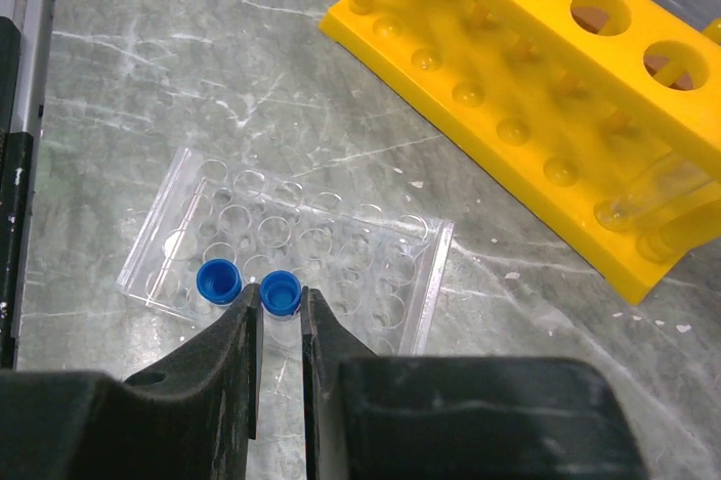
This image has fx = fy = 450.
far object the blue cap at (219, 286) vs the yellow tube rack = The yellow tube rack
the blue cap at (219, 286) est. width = 0.5 inches
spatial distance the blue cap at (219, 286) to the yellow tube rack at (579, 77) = 6.0 inches
